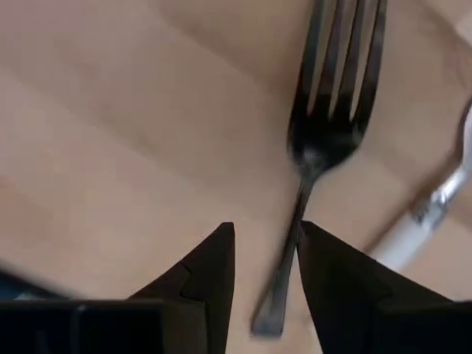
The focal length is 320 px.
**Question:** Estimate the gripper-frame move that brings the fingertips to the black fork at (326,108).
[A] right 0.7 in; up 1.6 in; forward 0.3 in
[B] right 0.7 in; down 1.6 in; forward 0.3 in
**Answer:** A

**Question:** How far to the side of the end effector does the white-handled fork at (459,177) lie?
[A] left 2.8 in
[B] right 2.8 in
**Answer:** B

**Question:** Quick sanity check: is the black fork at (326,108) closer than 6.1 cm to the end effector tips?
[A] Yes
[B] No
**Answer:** A

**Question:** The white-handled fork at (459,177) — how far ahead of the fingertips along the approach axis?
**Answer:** 0.5 in

